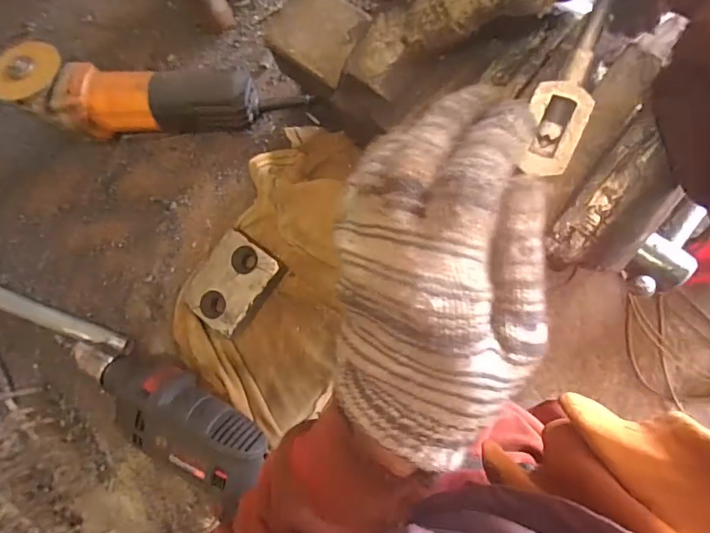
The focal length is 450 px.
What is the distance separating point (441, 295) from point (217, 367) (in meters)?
0.371

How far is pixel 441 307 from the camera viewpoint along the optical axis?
0.172 metres

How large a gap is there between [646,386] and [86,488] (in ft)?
4.164

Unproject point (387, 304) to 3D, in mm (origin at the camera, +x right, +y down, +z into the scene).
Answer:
(13, 16, 186)

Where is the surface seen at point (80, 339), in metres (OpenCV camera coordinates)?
(-0.305, 0.081, 0.477)

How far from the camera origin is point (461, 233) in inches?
6.84

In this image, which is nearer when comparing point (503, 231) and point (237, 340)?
point (503, 231)

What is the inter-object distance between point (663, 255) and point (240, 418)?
1.277 feet

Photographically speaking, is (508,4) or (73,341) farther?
(73,341)

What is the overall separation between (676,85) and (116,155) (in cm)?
53.9

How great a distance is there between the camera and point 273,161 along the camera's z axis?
48.5 cm

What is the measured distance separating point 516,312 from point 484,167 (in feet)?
0.199

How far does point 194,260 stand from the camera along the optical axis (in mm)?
509

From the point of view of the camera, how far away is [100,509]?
48.7 centimetres

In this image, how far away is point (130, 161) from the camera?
0.526 meters

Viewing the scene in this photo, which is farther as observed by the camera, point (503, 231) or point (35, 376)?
point (35, 376)

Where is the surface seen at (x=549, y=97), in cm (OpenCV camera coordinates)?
(9.0, -7.9, 21.4)

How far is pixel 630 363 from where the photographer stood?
121.1 cm

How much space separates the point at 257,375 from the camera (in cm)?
48.6

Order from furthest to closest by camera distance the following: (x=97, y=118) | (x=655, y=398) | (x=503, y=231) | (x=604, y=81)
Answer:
(x=655, y=398) → (x=97, y=118) → (x=604, y=81) → (x=503, y=231)

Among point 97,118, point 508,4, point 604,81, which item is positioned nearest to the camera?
point 508,4

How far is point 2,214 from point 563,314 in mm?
1253

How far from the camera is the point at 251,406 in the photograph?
1.568 ft
